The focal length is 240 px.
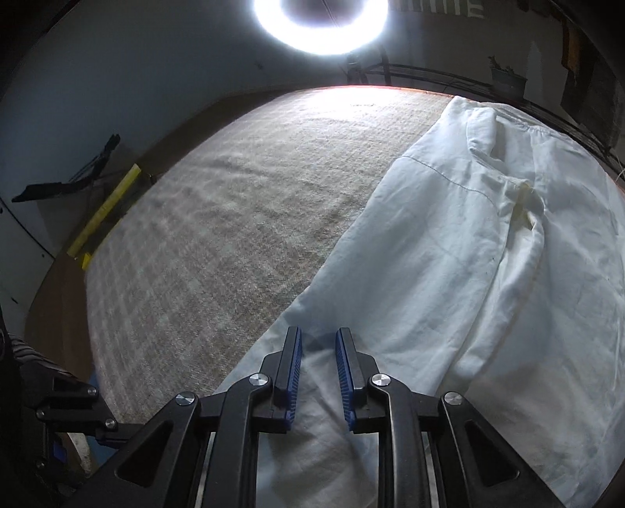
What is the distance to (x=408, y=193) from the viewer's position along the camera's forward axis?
0.502ft

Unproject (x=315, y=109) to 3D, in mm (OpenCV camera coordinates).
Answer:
(3, -251, 311)

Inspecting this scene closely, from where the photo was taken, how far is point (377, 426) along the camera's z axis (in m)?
0.065

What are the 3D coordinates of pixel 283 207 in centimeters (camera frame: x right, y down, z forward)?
(-2.4, -5.1, 18.5)

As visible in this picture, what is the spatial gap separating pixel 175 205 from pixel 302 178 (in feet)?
0.574

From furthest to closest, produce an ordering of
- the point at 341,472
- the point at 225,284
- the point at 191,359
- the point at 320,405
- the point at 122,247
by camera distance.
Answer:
the point at 122,247 > the point at 225,284 > the point at 191,359 > the point at 320,405 > the point at 341,472

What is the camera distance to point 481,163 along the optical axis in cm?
15.0

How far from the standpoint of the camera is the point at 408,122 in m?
0.215

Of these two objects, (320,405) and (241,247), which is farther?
(241,247)

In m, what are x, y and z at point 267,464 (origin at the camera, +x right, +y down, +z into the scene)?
(-0.023, 0.096, 0.090)

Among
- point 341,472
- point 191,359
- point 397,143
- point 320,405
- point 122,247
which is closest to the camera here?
point 341,472

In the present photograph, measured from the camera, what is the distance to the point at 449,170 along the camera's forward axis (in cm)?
15.6

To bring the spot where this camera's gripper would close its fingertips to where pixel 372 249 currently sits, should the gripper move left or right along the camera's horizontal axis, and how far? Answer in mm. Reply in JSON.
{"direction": "right", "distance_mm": 33}

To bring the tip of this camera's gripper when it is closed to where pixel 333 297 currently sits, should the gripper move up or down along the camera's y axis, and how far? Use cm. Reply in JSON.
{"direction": "up", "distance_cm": 2.3}

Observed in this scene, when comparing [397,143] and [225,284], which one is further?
[397,143]

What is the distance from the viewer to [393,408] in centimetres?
6.4

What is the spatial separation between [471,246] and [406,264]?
1.78 inches

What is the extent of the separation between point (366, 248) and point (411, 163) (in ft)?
0.301

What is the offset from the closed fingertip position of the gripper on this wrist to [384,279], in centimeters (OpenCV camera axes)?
(3.9, -3.2, 0.3)

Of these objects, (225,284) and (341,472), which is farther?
(225,284)

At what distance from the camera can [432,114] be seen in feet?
0.720

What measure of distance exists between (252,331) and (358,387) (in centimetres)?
7.8

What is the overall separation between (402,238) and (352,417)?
10.9 cm

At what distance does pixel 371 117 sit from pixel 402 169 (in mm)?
134

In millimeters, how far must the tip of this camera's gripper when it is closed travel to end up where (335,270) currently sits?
39

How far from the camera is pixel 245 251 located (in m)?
0.170

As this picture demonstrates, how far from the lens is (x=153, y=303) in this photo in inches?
6.93
